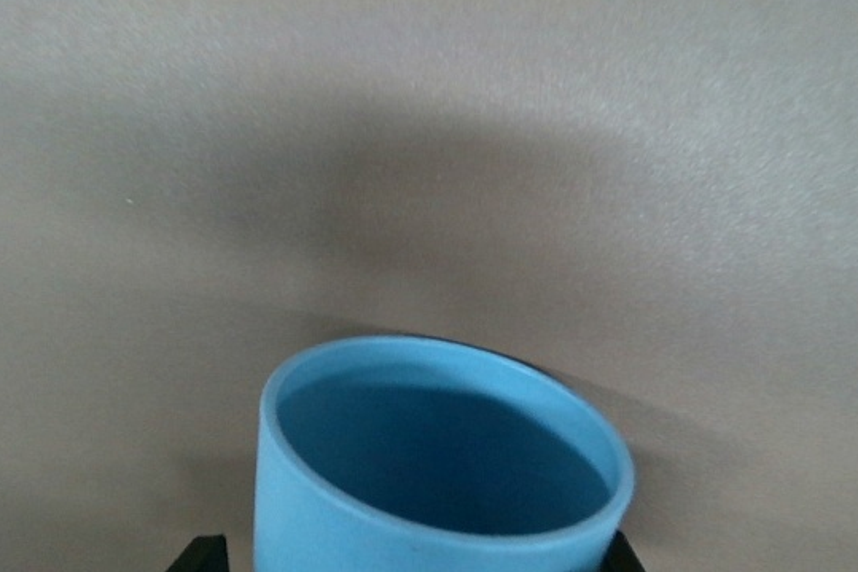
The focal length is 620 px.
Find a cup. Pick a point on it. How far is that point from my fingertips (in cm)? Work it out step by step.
Where the fingertips would meet: pixel (412, 544), depth ≈ 16.4 cm
Cup: pixel (443, 493), depth ≈ 16.8 cm
Forward = object depth - fingertip depth = 16.8 - 16.4 = 0.4 cm
Right of the fingertips ≈ 0.8 cm
Down from the fingertips ≈ -1.2 cm
Total distance = √(forward² + right² + down²) = √(0.4² + 0.8² + (-1.2)²) = 1.5 cm
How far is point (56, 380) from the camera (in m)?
0.174
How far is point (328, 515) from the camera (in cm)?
10.6
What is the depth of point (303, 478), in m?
0.107
